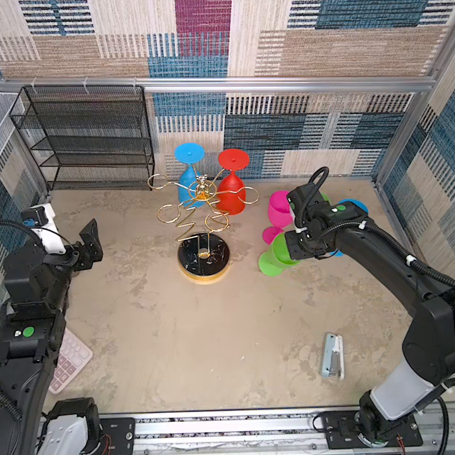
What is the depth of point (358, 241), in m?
0.572
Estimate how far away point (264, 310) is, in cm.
93.3
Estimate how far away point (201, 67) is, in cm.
94.4
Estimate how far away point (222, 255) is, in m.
1.015
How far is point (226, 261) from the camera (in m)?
1.007
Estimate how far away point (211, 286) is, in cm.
98.1
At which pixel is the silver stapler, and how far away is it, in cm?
(334, 346), 84.6 cm
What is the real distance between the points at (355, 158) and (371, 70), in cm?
32.4
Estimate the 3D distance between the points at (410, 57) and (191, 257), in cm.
80.1
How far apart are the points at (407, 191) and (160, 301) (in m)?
0.842
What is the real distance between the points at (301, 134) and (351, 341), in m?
0.634
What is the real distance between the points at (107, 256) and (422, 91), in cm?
101.2
